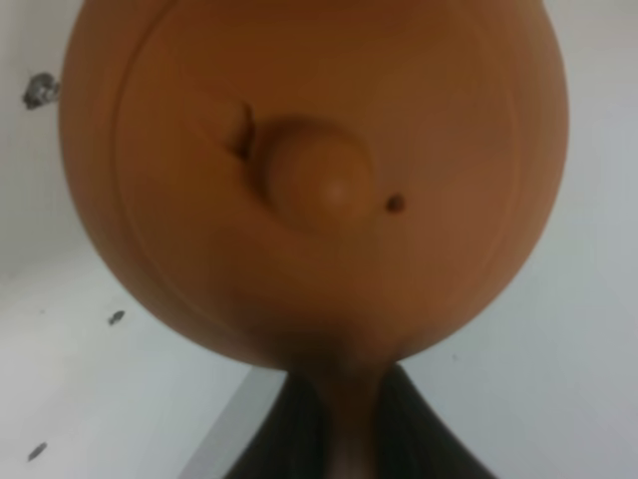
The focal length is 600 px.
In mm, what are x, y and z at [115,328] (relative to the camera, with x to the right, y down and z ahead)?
(-87, 36, 259)

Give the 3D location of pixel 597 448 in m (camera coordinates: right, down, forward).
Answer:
(0.182, 0.133, 0.393)

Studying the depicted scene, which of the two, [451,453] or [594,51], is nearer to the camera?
[451,453]

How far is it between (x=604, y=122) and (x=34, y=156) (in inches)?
13.83

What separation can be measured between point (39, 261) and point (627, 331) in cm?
34.9

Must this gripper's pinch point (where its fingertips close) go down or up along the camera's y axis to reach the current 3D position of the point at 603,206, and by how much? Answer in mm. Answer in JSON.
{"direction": "up", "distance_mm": 55}

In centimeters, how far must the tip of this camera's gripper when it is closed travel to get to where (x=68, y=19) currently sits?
11.1

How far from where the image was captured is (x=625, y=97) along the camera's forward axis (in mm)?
387

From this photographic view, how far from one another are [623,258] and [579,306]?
0.133ft

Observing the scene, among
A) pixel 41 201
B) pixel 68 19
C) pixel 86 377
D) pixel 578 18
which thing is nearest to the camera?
pixel 68 19

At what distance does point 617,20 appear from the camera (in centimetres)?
38.7

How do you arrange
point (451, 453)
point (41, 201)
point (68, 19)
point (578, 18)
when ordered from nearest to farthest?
point (451, 453), point (68, 19), point (41, 201), point (578, 18)

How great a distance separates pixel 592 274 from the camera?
39.5cm

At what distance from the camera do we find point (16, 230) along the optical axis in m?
0.178

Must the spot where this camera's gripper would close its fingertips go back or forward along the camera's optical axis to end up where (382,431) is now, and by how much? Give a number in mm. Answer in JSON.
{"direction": "back", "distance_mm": 22}

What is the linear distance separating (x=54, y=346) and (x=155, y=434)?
0.567 ft

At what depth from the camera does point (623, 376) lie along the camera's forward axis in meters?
0.387

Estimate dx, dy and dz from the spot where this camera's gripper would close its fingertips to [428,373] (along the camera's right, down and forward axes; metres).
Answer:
(0.076, 0.064, 0.321)

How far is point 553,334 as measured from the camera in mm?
404

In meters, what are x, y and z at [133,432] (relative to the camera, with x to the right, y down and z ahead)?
(-0.106, 0.109, 0.350)

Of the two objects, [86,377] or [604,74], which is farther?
[604,74]

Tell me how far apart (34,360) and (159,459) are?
223 mm

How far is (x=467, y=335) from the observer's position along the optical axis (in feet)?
1.405

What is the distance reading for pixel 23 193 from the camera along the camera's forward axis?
0.561ft

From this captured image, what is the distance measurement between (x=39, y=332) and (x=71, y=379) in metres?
0.047

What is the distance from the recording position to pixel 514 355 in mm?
415
